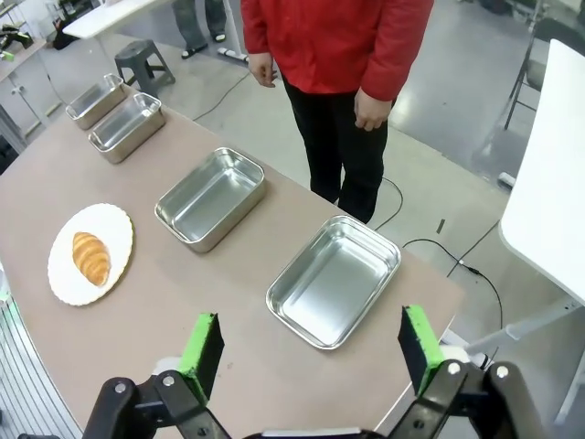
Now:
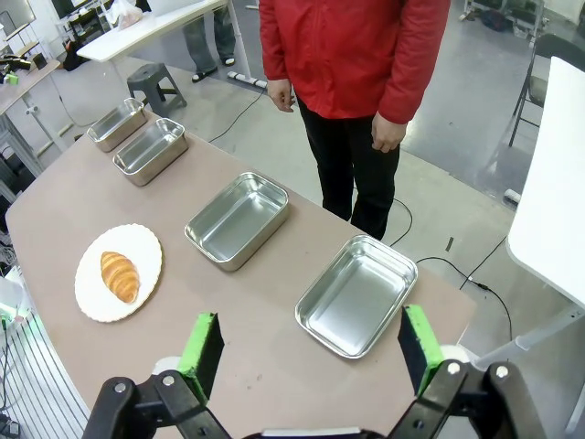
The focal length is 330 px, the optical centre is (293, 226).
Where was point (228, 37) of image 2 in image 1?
[219, 13]
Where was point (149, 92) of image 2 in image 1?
[137, 69]
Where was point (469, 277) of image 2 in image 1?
[460, 260]
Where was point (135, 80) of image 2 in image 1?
[123, 57]
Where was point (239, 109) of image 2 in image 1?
[228, 85]
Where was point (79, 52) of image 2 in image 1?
[65, 30]
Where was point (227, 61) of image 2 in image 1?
[217, 37]
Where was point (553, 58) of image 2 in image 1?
[552, 42]
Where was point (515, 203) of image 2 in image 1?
[510, 187]
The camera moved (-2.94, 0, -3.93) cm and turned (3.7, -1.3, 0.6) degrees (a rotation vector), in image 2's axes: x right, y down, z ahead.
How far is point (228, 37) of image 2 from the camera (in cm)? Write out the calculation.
Same point in image 1: (219, 13)
Lens distortion: too large to triangulate
Depth by eye ≈ 261.5 cm
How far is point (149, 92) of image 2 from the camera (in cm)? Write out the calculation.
Same point in image 1: (137, 69)
Lens distortion: too large to triangulate
Depth by eye ≈ 217.3 cm
